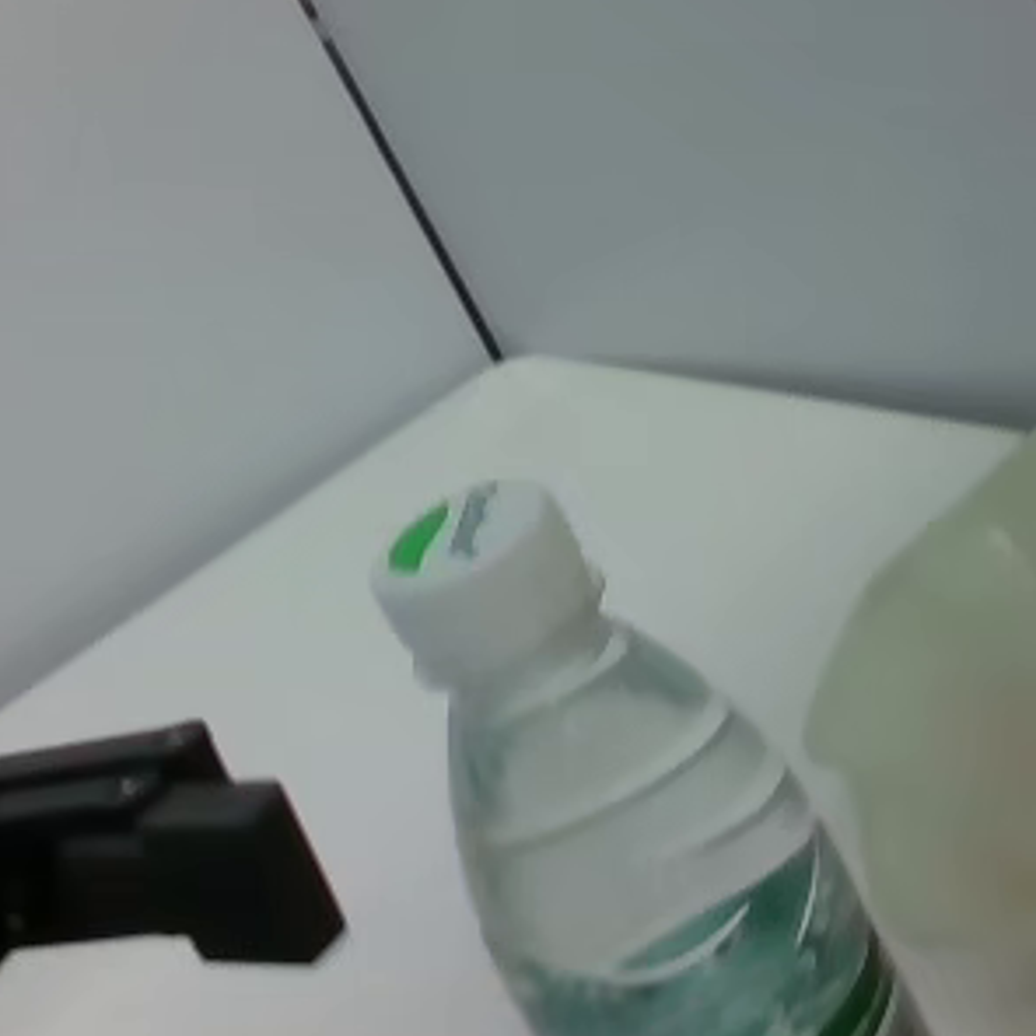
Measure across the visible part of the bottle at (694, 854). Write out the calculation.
True size ≈ 5.8 cm
Edges: (494, 960), (807, 795)
Size in the image = √((807 - 494)² + (960 - 795)²) = 354 px
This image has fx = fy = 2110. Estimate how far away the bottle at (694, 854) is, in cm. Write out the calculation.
Distance = focal length × true size / size in the image = 2110 × 5.8 / 354 = 34.6 cm
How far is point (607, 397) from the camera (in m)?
0.85
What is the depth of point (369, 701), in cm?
70.5
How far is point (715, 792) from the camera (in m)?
0.34
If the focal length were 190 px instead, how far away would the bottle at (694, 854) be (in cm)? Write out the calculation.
Distance = focal length × true size / size in the image = 190 × 5.8 / 354 = 3.1 cm
